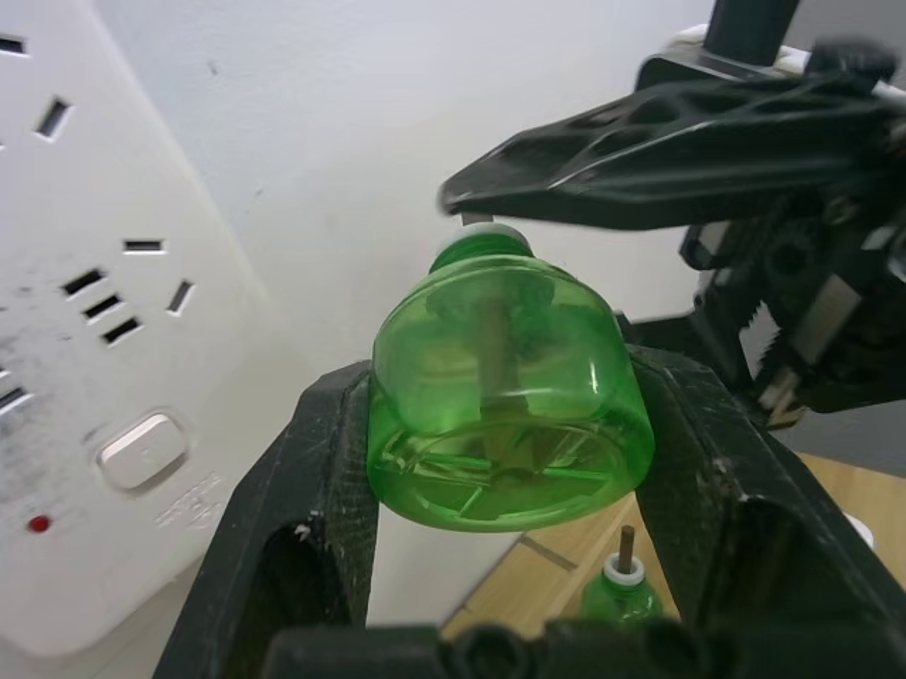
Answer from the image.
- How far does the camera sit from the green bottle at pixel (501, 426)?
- Measured from the camera, the green bottle at pixel (501, 426) is 7.4cm away.
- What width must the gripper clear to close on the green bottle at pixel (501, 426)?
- The green bottle at pixel (501, 426) has a width of 3.9cm.
